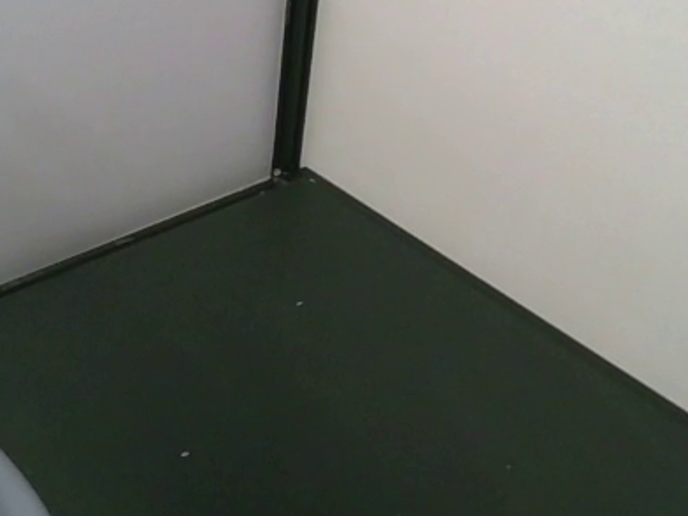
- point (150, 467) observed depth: 24.6 in
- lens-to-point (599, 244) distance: 30.8 in
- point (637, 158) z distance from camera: 28.4 in
